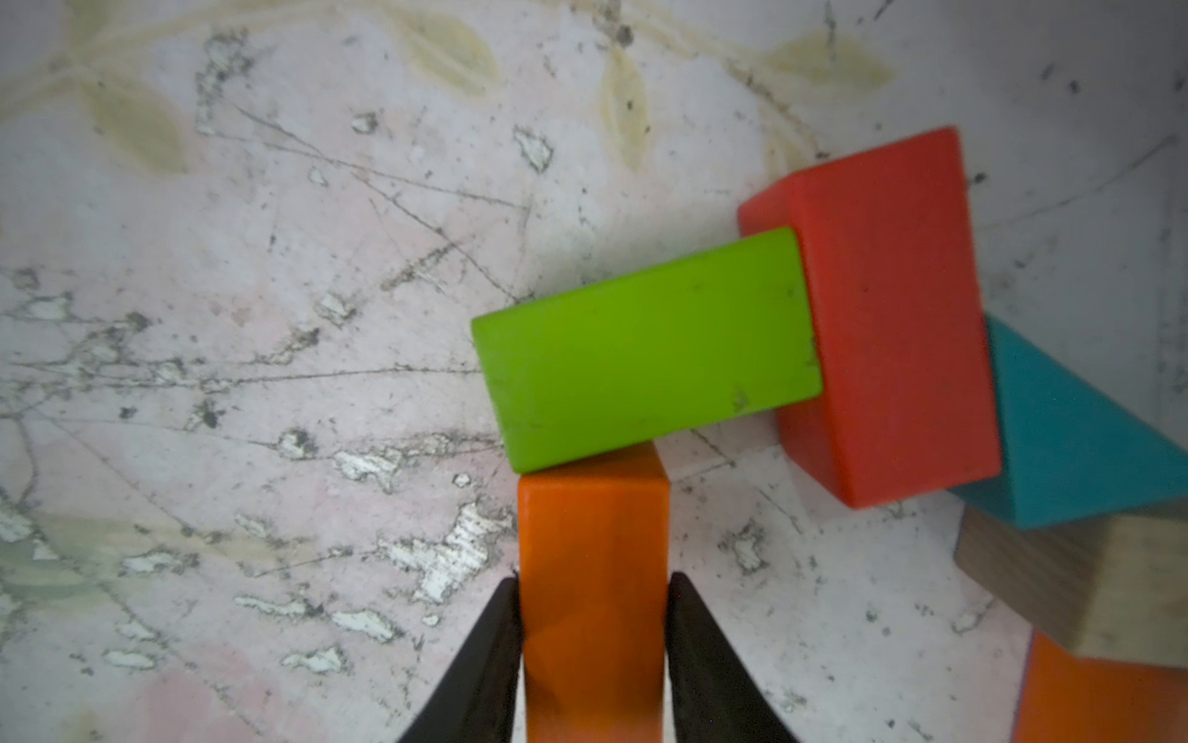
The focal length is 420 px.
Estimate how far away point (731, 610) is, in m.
0.12
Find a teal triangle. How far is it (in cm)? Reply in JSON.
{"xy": [1080, 443], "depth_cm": 7.6}
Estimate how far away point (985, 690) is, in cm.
11.7
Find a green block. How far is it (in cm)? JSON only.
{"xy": [641, 347], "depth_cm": 7.6}
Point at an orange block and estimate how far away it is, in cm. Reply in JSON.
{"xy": [593, 527], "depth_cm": 8.1}
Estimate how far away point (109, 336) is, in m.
0.11
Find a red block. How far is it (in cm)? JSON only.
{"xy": [893, 309], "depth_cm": 7.3}
